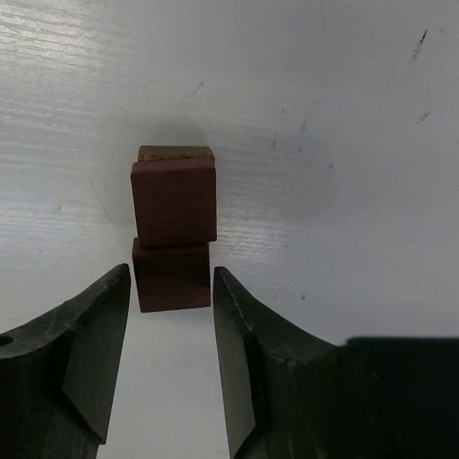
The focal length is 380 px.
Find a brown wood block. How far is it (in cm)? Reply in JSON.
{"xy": [174, 190], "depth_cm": 13.2}
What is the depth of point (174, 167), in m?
0.131
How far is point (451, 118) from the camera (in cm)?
15.7
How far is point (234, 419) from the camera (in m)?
0.087
